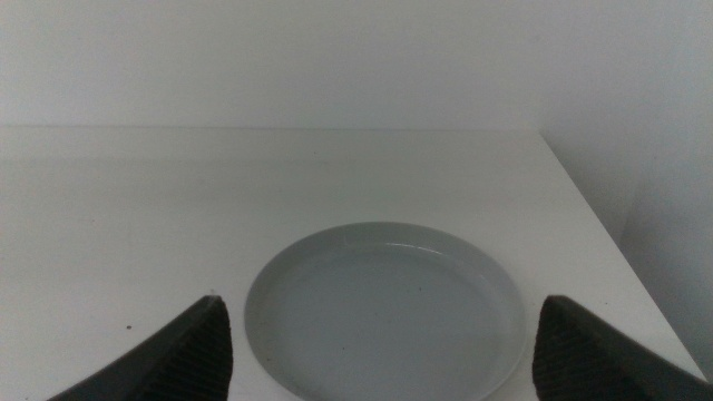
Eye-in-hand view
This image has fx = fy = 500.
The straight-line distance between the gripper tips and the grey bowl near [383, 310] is 24.2 cm.
